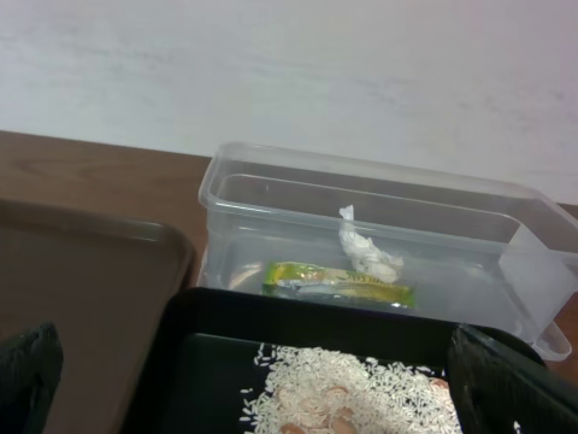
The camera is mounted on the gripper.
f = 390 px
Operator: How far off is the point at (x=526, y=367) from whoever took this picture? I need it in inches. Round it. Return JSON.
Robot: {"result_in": 3}
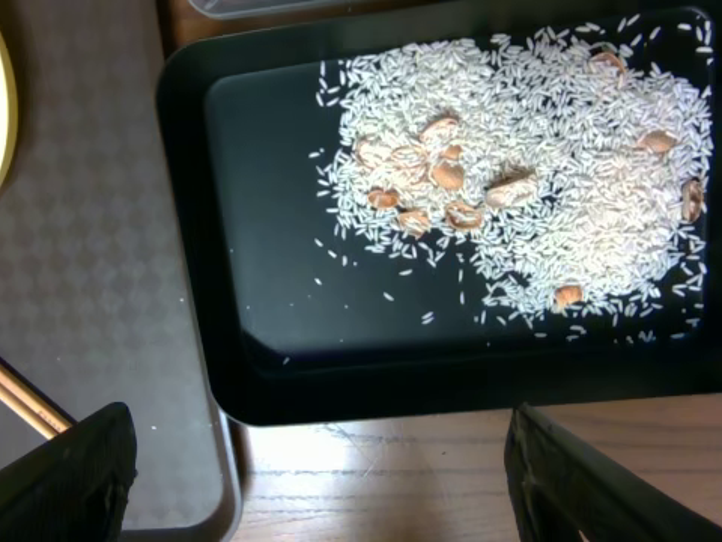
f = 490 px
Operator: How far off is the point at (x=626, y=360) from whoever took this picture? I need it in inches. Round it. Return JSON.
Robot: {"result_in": 11}
